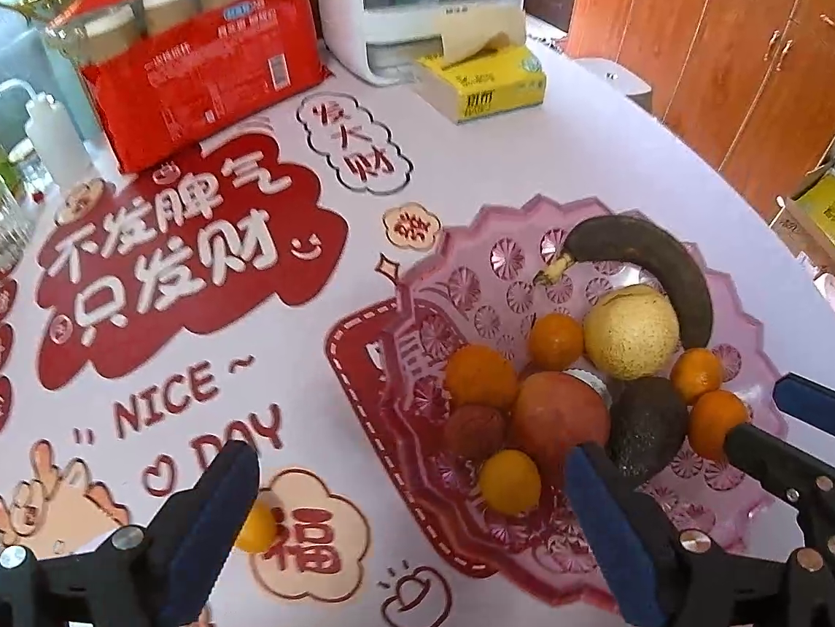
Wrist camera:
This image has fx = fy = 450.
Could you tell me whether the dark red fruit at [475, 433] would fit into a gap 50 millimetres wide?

Yes.

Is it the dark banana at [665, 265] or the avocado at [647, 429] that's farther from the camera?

The dark banana, by depth.

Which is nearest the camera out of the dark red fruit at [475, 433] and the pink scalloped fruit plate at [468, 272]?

The dark red fruit.

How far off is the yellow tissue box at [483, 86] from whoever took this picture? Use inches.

Maybe 17.5 inches.

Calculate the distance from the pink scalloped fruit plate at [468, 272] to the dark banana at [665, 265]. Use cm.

Roughly 14.4 centimetres.

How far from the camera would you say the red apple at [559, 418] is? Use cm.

I'd say 23.2 centimetres.

